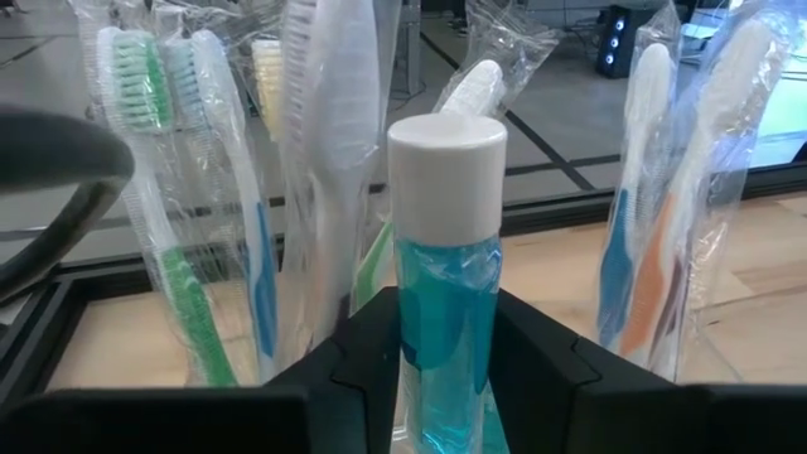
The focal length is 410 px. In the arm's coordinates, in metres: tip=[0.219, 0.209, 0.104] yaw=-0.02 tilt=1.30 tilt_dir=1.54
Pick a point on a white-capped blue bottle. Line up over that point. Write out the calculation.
White-capped blue bottle: pixel (444, 317)
Where the gripper would land: (443, 301)
Gap right in the picture ≈ -0.003 m
Gap up in the picture ≈ -0.024 m
Picture right, in the arm's axes = (cos(yaw), sin(yaw)) = (cos(-0.02), sin(-0.02)) = (1.000, -0.020)
Picture up, in the arm's axes = (-sin(yaw), cos(yaw)) = (0.020, 1.000)
Move = gap right × picture right + gap up × picture up = -0.003 × (1.000, -0.020) + (-0.024) × (0.020, 1.000) = (-0.003, -0.024) m
Target = tip + move = (0.219, 0.209) + (-0.003, -0.024) = (0.216, 0.185) m
Length of the move = √((-0.003)² + (-0.024)²) = 0.024 m
Already lined up (within 0.02 m)? 0.024 ≥ 0.02, so no
